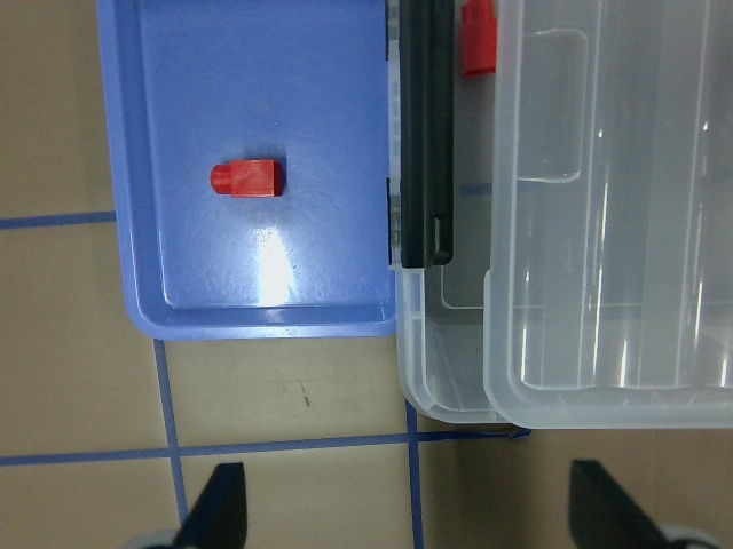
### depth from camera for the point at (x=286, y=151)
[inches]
around 19.0 inches

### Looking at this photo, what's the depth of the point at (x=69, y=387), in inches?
around 20.5 inches

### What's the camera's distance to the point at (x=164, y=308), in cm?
around 50.1 centimeters

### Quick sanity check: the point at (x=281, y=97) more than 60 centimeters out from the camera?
nope

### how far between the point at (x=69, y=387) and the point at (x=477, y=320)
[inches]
around 15.9 inches

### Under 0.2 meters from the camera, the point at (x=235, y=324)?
nope

